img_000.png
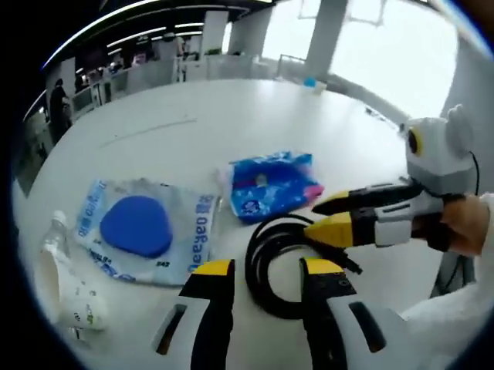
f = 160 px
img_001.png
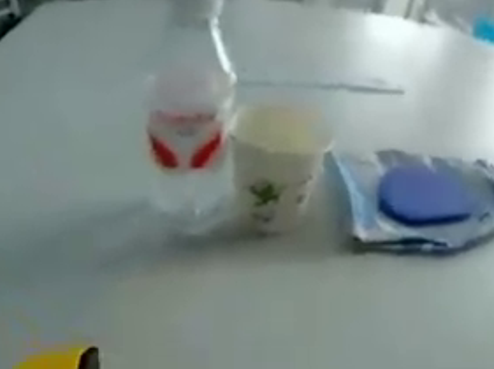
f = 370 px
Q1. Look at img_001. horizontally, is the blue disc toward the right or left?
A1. right

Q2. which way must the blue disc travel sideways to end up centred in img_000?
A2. right

